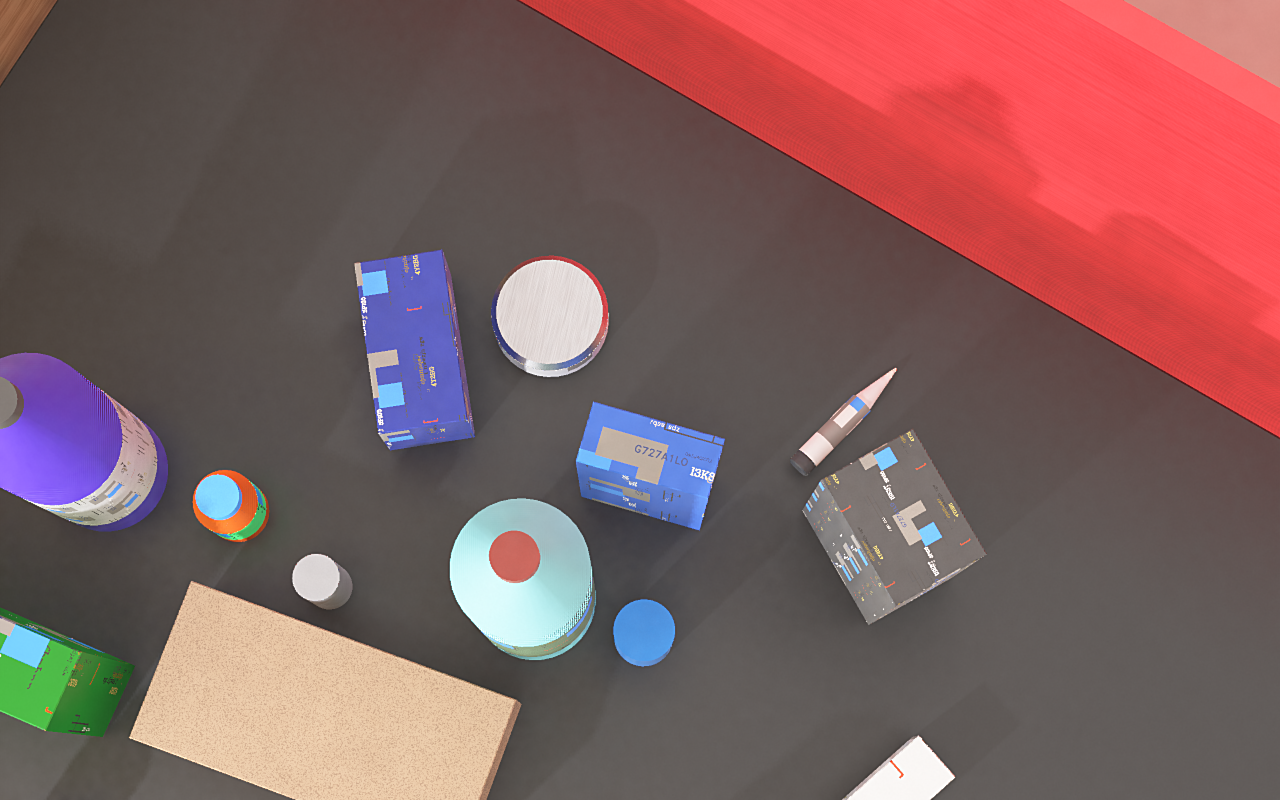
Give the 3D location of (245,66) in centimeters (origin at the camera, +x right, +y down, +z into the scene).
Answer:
(-29.7, -25.1, 173.9)

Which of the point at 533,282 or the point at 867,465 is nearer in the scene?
the point at 867,465

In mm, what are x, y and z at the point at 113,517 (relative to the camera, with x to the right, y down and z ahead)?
(-370, 83, 1625)

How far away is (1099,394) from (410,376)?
0.505 meters

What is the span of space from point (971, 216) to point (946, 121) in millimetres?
188

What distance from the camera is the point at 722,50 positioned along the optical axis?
1850 mm

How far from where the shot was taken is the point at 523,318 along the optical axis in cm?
167.2

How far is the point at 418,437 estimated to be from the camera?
5.426 ft

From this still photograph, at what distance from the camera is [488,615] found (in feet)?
4.670

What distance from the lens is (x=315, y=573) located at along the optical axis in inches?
62.96

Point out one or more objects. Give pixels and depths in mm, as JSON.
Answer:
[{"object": "marker", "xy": [838, 426], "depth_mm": 1678}, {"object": "bottle", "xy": [230, 506], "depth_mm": 1593}]

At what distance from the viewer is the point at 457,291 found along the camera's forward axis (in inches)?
67.36

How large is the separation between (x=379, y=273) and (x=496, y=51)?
0.720ft

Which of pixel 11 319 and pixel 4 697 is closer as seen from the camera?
pixel 4 697

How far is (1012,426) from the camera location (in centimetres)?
169.6

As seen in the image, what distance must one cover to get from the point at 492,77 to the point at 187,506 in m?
0.391

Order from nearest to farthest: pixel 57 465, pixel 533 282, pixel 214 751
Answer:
pixel 57 465 → pixel 214 751 → pixel 533 282

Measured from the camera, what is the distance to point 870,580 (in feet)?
5.075
